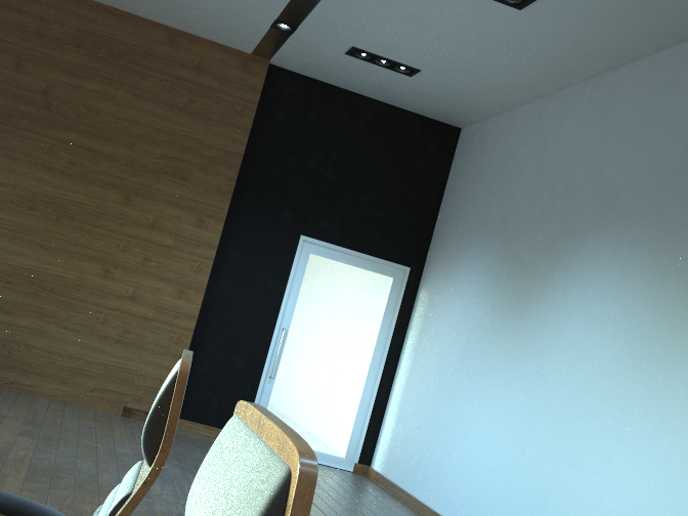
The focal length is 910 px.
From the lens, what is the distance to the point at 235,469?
0.99m

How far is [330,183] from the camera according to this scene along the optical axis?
30.1ft

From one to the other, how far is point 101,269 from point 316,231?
216 centimetres

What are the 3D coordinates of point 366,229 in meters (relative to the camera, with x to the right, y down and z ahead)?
(0.22, -0.28, 9.27)

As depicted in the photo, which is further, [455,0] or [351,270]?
[351,270]

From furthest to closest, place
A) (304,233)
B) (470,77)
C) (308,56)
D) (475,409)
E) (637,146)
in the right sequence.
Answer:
(304,233)
(308,56)
(470,77)
(475,409)
(637,146)

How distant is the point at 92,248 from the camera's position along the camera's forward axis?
27.6 ft

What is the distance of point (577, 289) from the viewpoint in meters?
6.45

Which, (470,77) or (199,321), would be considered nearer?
(470,77)

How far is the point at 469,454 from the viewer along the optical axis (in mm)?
7264

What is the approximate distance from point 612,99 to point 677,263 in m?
1.75

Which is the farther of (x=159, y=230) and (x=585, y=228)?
(x=159, y=230)

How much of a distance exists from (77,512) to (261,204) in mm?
4750

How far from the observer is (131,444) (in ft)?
23.3

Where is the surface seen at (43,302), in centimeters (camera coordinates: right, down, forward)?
(-280, 41, 829)

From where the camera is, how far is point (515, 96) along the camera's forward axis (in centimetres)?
810

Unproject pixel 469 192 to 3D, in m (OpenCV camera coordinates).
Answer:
(1.20, -0.62, 8.86)

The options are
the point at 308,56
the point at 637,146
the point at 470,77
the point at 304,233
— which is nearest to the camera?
the point at 637,146

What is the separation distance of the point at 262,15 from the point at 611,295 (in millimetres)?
3729

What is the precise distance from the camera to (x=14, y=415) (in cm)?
693

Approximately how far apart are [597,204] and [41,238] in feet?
16.2

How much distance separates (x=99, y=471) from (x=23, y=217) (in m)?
3.33

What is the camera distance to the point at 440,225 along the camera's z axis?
933cm
